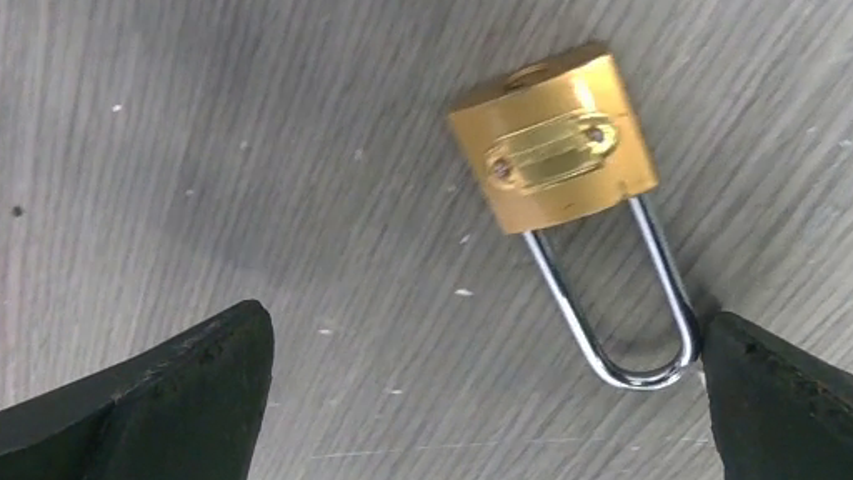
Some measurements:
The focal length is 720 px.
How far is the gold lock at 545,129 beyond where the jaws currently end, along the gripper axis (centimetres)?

0.8

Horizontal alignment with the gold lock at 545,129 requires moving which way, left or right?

right

